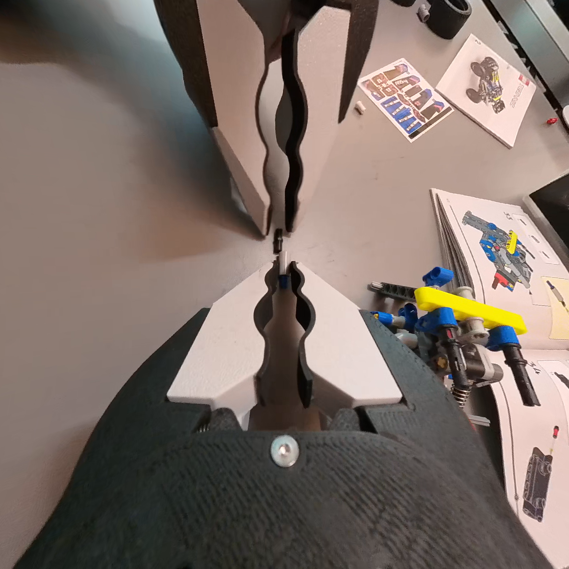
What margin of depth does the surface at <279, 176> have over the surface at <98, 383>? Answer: Around 0.060 m.
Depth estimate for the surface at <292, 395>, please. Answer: Around 0.137 m.
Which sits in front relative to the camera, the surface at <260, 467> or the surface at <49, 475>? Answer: The surface at <260, 467>.
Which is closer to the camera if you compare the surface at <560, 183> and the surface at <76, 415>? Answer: The surface at <76, 415>.
